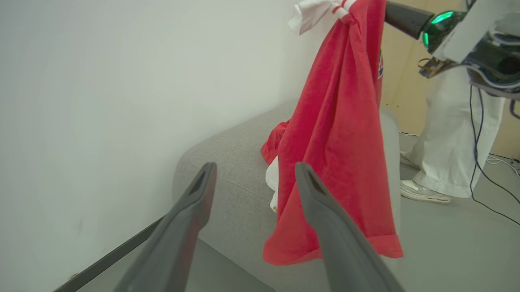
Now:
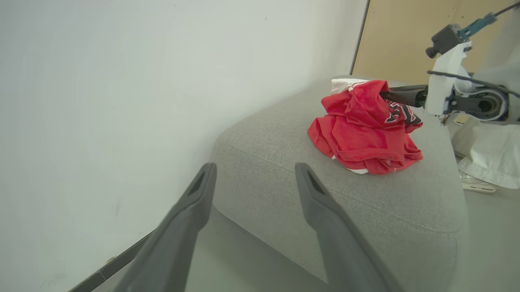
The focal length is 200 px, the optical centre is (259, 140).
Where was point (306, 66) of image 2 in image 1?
[275, 86]
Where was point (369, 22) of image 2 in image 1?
hidden
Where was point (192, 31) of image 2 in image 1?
[157, 59]
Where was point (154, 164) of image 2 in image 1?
[118, 182]
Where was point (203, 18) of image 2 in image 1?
[168, 48]
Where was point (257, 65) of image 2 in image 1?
[224, 87]
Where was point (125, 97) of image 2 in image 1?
[89, 120]
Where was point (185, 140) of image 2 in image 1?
[150, 158]
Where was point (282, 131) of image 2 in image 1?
[239, 150]
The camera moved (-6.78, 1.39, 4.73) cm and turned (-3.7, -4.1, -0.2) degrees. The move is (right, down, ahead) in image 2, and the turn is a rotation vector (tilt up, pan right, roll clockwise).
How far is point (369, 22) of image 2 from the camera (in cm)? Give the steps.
In image 1: hidden, so can't triangulate
Estimated depth ≈ 140.3 cm
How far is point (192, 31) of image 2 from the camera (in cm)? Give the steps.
In image 1: (157, 59)
Lens distortion: small
Without the rotation = (157, 59) rotated by (3.7, 4.1, 0.2) degrees = (172, 46)
Shift in x = 172 − 192 = -20 px
Pixels from centre = 172 − 259 = -87 px
Depth = (focal length × move right − pixels from centre × move ahead) / shift = (200 × (-6.78) − (-87) × 4.73) / (-20) = (-1356 − (-411.51)) / (-20) = -944.49 / (-20) = 47.2 cm
